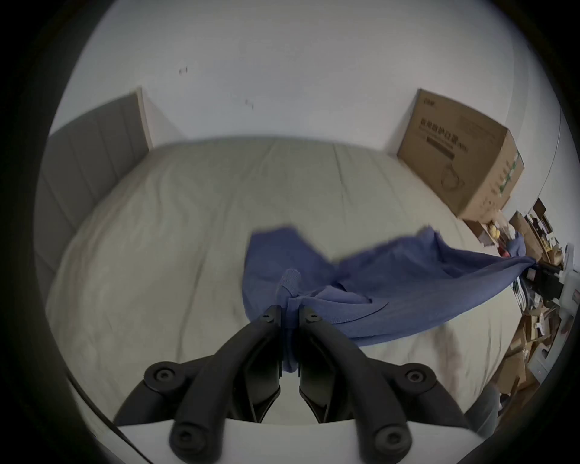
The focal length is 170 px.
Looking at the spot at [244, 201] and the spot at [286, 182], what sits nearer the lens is the spot at [244, 201].
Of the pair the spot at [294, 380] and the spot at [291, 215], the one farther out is the spot at [291, 215].
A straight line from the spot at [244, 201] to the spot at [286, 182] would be 14 cm long.
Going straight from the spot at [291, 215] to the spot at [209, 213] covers 18 cm.
